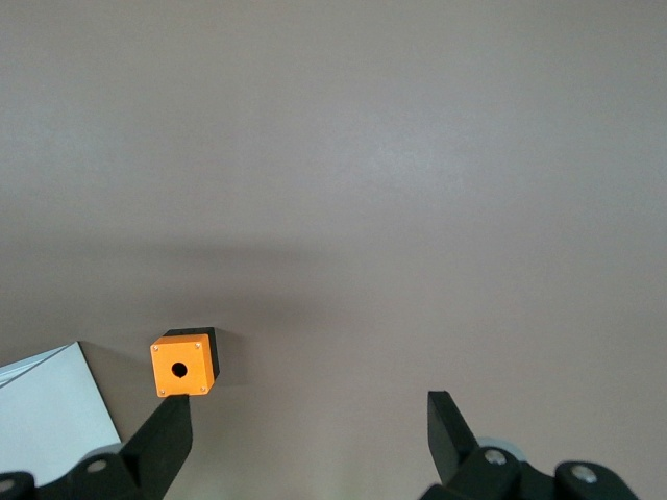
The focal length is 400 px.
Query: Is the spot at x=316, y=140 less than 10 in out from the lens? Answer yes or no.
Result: No.
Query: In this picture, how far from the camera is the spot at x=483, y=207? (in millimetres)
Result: 589 mm.
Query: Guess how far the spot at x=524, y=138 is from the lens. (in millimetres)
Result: 575 mm.
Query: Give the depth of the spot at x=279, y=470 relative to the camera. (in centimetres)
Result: 65.2 cm.
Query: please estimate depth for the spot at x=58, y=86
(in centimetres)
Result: 55.9 cm.
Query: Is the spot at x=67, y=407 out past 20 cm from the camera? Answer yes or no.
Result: Yes.
